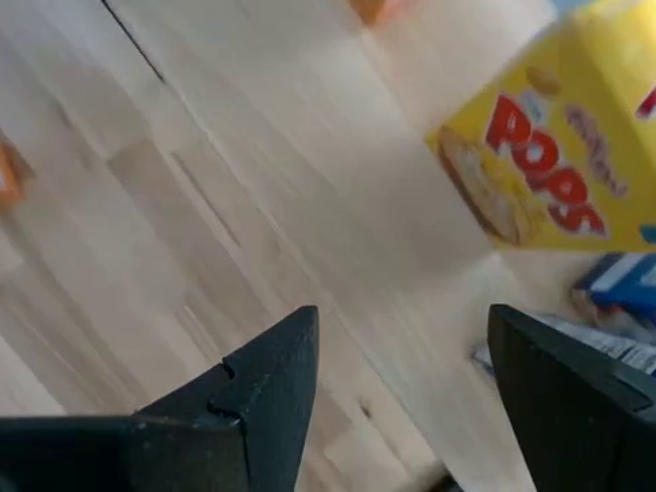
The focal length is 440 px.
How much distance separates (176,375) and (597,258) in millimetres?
311

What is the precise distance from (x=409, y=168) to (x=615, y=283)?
4.60 inches

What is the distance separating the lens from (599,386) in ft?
0.200

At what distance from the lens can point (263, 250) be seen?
36.5 cm

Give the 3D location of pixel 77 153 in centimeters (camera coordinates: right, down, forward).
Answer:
(-18.9, -7.0, 35.2)

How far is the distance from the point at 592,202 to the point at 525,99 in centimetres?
4.1

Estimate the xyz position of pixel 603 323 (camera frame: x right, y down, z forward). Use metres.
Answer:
(0.141, 0.040, 0.215)

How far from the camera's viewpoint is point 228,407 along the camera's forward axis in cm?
6.2

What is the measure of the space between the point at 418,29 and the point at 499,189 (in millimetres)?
100

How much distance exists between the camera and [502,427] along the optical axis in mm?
230

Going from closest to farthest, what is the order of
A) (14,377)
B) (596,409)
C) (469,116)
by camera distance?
(596,409)
(469,116)
(14,377)

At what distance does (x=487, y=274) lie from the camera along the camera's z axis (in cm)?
23.0

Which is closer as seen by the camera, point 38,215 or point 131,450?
point 131,450

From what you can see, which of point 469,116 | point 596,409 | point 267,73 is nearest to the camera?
point 596,409

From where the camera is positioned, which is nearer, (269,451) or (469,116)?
(269,451)

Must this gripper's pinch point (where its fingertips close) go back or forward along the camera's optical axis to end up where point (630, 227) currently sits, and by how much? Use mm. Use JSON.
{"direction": "forward", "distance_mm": 23}

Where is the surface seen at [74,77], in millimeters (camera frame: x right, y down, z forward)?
(-191, -128, 352)

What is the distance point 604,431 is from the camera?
5.8 centimetres

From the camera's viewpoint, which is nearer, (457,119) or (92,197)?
(457,119)

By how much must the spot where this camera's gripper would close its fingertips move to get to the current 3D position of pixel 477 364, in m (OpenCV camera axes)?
(0.059, 0.044, 0.121)

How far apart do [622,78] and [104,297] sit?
358 millimetres

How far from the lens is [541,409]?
75mm

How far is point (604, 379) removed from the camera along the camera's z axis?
63 millimetres

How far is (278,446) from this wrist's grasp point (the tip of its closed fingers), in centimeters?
4.6

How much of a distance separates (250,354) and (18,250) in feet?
1.129

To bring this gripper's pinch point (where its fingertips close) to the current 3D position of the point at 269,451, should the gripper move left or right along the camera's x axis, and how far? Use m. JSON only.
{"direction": "left", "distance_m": 0.030}

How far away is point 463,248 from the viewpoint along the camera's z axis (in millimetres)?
229
